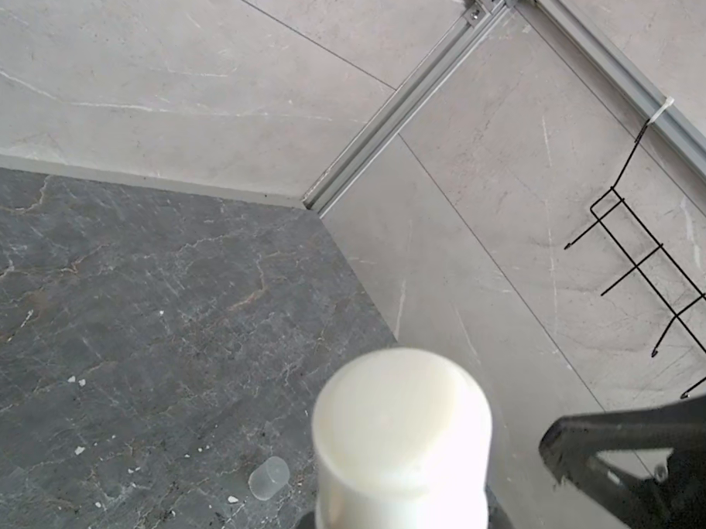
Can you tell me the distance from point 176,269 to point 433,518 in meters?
0.544

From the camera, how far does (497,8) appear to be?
29.40 inches

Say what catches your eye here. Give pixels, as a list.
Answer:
- small clear cap (269, 478)

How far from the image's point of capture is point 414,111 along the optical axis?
0.833 meters

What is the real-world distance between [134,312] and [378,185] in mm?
483

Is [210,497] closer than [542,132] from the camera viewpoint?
Yes

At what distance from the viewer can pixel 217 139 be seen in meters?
0.682

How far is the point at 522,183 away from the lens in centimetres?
74.5

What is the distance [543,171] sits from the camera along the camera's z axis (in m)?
0.728

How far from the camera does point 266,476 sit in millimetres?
459

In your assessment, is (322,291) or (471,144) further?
(471,144)

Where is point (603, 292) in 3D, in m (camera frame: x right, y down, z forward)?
(0.348, 0.036, 0.685)

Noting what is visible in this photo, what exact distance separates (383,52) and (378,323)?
1.216 ft

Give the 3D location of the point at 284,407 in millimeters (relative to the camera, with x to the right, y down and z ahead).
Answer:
(-67, 137, 550)

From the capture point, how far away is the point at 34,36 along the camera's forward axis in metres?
0.460

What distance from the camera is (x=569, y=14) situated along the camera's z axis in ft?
2.240

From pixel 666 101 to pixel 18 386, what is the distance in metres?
0.720

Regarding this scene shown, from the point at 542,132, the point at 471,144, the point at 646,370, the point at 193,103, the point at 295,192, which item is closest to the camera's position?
the point at 193,103
